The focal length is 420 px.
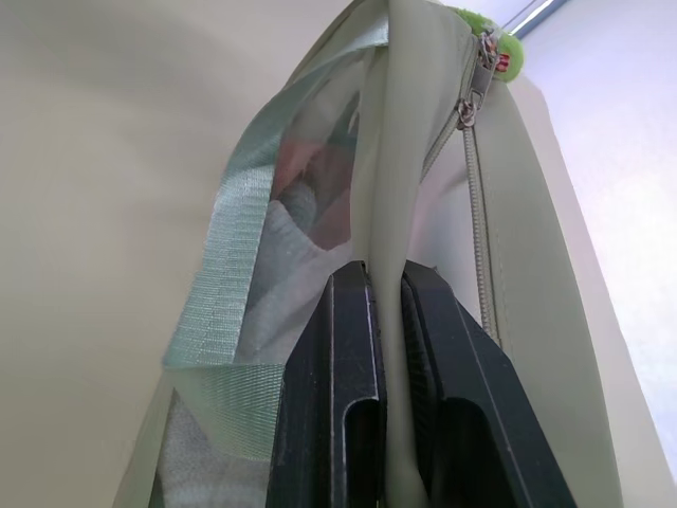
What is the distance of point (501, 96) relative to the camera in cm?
12.9

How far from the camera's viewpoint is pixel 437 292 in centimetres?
7.4

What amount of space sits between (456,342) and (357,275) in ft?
0.075

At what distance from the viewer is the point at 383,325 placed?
7.4 cm

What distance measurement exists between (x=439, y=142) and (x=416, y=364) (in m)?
0.071

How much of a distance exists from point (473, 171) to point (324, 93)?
0.212 feet

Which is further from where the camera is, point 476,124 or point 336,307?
point 476,124

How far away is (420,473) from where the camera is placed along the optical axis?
63mm

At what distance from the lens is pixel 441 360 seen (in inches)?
2.44

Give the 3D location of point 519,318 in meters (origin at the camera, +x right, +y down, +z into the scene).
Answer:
(0.044, 0.015, 0.098)

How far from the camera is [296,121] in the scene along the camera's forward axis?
154 millimetres

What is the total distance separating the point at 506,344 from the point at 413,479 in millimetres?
45

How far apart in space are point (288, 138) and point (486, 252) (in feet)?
0.282

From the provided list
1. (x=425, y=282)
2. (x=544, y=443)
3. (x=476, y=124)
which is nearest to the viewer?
(x=544, y=443)

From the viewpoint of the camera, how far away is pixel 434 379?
6.0 centimetres

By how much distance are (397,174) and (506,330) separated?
44 millimetres

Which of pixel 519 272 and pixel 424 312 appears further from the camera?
pixel 519 272

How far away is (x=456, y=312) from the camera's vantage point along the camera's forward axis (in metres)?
0.070

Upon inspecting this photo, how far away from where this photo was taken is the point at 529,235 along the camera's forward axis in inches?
4.22

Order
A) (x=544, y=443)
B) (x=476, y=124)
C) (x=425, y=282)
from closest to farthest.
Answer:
(x=544, y=443) → (x=425, y=282) → (x=476, y=124)

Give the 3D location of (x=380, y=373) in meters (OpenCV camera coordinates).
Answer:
(0.007, 0.017, 0.061)

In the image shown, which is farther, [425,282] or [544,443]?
[425,282]

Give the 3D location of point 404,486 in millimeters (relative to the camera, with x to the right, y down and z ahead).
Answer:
(11, 35, 62)
